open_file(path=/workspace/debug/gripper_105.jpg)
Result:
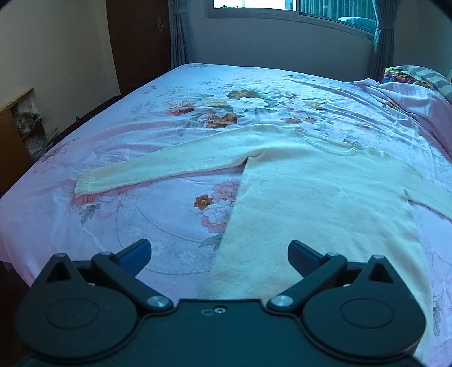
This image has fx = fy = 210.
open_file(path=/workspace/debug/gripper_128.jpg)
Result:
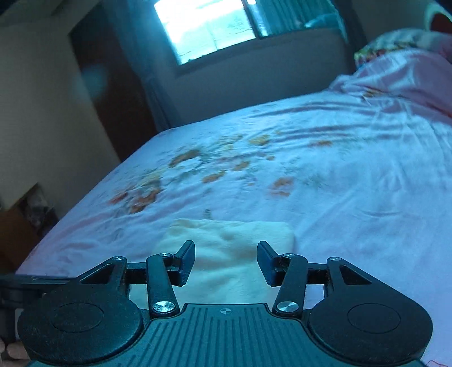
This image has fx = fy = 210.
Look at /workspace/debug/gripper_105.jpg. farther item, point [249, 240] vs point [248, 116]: Point [248, 116].
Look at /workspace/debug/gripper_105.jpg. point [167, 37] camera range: 171.4 cm.
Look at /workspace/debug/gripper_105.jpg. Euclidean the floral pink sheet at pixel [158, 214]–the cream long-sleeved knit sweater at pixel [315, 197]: 27.4 cm.
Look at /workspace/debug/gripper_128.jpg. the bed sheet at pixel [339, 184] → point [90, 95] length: 301.9 cm.
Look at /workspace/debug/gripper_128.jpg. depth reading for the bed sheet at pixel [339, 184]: 31.8 cm.
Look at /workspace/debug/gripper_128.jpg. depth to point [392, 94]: 48.9 cm.
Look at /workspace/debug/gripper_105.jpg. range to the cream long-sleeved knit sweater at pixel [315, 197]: 34.7 cm.
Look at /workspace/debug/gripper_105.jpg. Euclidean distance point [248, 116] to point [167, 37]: 190.1 cm.
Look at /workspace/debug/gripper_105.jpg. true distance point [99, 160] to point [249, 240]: 42.1 cm.
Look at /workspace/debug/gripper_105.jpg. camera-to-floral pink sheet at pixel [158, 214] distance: 33.8 cm.
